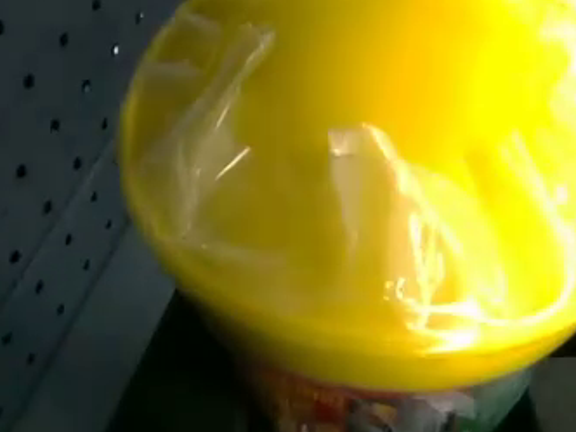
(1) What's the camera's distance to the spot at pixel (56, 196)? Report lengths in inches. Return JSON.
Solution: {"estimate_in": 10.2}
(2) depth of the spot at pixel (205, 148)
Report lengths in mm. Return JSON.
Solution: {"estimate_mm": 67}
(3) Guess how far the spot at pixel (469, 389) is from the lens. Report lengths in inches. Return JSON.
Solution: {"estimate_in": 2.5}
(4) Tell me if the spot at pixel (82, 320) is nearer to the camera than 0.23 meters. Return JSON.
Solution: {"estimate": false}
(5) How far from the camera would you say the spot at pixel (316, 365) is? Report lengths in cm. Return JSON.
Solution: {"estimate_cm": 6.1}
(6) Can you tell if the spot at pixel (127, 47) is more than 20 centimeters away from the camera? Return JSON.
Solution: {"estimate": true}
